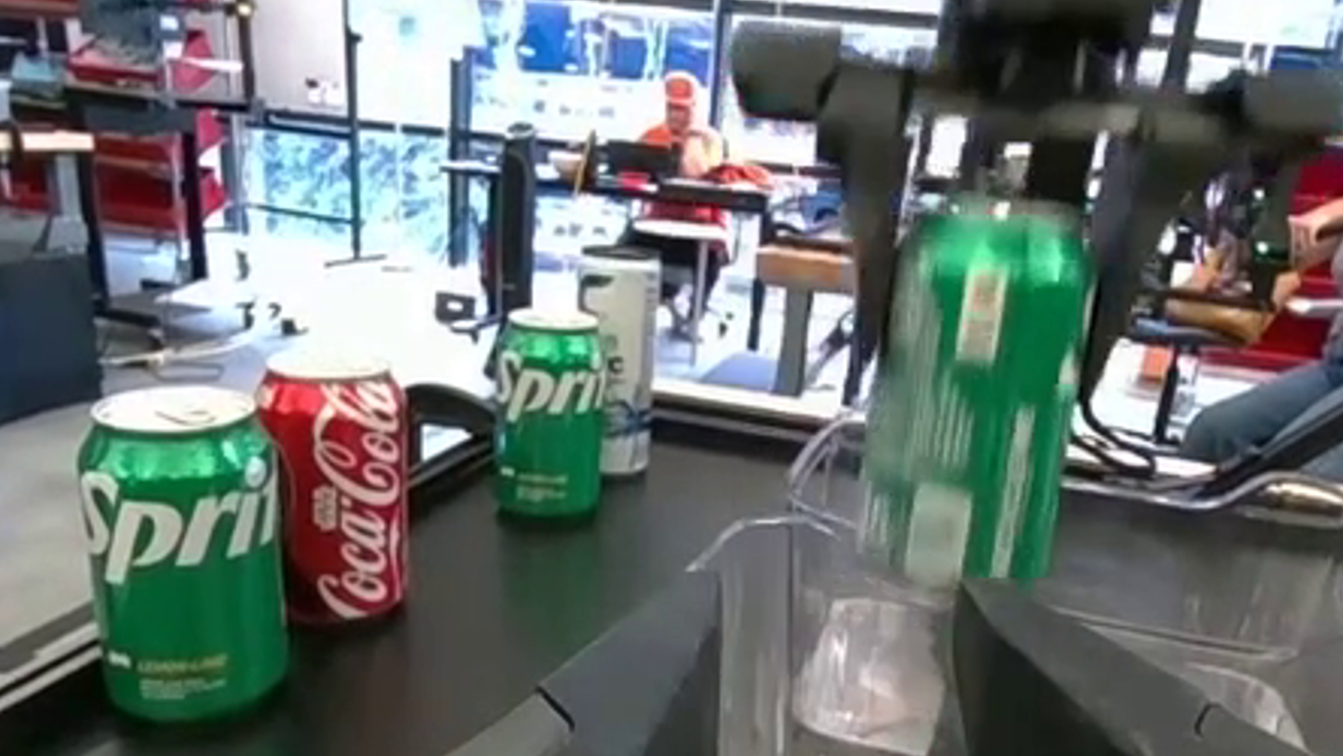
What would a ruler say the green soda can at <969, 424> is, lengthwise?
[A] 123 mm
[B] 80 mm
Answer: [A] 123 mm
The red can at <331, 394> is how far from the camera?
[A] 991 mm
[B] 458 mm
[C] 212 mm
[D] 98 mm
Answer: [B] 458 mm
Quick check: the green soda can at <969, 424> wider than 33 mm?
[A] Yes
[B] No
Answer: [A] Yes
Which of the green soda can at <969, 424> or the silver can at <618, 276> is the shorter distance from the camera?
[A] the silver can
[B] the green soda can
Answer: [B] the green soda can
